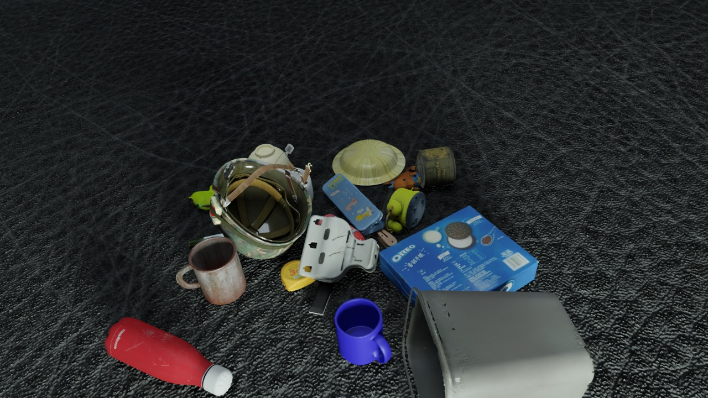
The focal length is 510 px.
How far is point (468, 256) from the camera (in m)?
0.957
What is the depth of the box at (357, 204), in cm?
112.9
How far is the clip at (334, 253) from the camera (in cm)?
98.9
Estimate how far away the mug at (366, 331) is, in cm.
86.3
